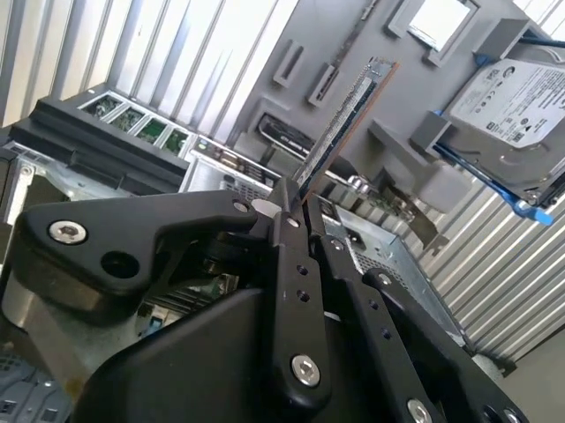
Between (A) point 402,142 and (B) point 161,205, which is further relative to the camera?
(A) point 402,142

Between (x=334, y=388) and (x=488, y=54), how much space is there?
0.332 m

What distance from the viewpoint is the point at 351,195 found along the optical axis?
39.0cm

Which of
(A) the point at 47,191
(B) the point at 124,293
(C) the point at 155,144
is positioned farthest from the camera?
(C) the point at 155,144

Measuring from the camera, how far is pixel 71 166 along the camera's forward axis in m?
0.190

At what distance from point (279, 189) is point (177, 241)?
66 millimetres

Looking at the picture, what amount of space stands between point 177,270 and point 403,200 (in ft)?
0.884

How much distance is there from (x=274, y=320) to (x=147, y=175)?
164mm

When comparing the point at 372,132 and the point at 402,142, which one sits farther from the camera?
the point at 372,132

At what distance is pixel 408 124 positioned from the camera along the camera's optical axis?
0.346 metres

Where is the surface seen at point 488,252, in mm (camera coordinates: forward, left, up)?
(450, -269, -54)

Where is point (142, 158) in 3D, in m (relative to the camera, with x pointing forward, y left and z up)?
(0.211, 0.085, 0.032)

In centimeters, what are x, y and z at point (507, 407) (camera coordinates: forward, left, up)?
(8.0, -5.2, -4.5)

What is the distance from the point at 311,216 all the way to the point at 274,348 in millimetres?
78

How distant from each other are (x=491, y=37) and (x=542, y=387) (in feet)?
1.763

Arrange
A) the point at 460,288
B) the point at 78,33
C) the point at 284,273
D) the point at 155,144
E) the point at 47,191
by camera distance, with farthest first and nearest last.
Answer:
1. the point at 460,288
2. the point at 78,33
3. the point at 155,144
4. the point at 47,191
5. the point at 284,273

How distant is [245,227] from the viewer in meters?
0.106

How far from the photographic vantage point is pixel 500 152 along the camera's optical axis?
0.261 metres

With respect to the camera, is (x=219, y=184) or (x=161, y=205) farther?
(x=219, y=184)

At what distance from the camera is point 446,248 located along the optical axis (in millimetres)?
435

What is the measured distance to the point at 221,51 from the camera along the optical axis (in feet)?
1.001

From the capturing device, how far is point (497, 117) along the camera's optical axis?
0.903 ft

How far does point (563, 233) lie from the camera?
44.3 cm
